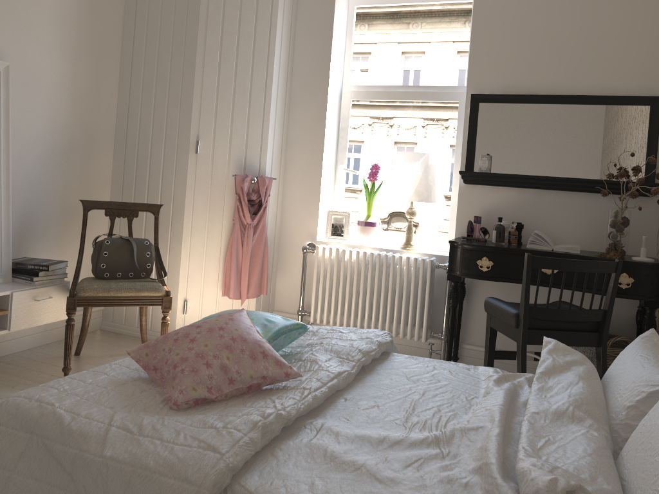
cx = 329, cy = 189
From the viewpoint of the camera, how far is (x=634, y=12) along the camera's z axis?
3.28 m

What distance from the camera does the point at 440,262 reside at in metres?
3.66

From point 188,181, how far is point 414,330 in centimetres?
171

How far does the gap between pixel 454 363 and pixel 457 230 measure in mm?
1656

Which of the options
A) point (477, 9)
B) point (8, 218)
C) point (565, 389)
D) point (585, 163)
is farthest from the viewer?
point (477, 9)

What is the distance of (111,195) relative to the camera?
383 centimetres

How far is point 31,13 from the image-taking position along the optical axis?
3.17 meters

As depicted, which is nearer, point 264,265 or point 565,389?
point 565,389

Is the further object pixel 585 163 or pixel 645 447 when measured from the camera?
pixel 585 163

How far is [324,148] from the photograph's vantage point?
3.97 meters

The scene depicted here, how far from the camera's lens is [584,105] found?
3.36 m

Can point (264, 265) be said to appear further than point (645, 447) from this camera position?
Yes

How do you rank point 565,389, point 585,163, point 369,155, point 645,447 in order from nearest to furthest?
1. point 645,447
2. point 565,389
3. point 585,163
4. point 369,155

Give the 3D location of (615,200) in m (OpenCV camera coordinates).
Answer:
(1.66, 0.06, 3.29)

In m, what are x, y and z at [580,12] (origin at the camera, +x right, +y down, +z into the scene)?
(1.50, -1.06, 3.38)

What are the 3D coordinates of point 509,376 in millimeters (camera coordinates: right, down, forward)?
(588, 610, 1855)

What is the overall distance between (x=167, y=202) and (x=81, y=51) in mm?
1071

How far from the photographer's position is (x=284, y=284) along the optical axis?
4.06m

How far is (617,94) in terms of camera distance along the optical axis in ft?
10.8

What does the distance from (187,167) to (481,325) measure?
210cm

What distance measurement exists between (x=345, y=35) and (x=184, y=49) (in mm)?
1202

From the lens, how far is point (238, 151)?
12.3 ft

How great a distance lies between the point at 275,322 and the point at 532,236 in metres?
2.00
